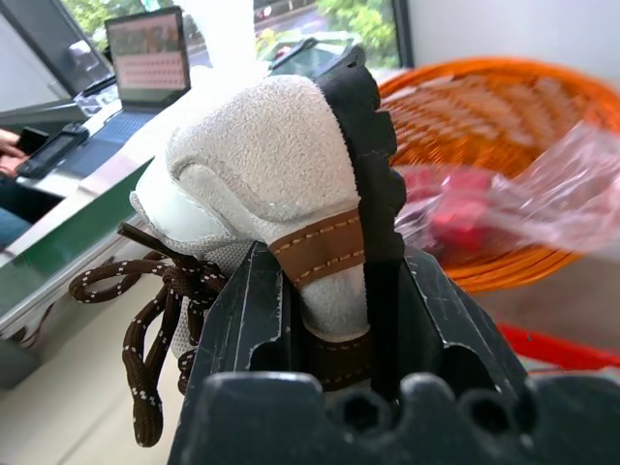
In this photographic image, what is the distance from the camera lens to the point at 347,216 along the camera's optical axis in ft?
0.23

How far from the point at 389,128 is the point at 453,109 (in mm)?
324

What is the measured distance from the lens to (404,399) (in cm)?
5.8

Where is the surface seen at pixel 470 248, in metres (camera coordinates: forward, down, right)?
(0.246, 0.010, 0.106)

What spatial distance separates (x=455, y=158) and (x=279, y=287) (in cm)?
33.8

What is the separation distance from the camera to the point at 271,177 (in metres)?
0.07

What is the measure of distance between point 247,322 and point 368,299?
28 millimetres

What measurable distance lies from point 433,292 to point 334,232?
0.069ft

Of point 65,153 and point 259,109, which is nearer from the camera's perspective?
point 259,109

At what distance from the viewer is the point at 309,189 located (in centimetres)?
6.9

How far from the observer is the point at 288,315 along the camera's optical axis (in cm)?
6.4

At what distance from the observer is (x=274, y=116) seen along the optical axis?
71 mm

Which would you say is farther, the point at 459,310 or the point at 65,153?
the point at 65,153

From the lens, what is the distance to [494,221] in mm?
232

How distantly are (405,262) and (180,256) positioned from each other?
59 mm

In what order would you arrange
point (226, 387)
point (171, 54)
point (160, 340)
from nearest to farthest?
1. point (226, 387)
2. point (160, 340)
3. point (171, 54)

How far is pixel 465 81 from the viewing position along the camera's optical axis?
352mm

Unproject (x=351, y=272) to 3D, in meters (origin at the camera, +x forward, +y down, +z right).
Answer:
(0.073, 0.007, 0.008)

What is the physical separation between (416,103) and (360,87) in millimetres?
329

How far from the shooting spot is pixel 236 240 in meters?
0.09

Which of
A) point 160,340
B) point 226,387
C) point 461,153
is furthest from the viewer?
point 461,153

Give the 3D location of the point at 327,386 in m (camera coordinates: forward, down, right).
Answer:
(0.081, 0.032, 0.005)
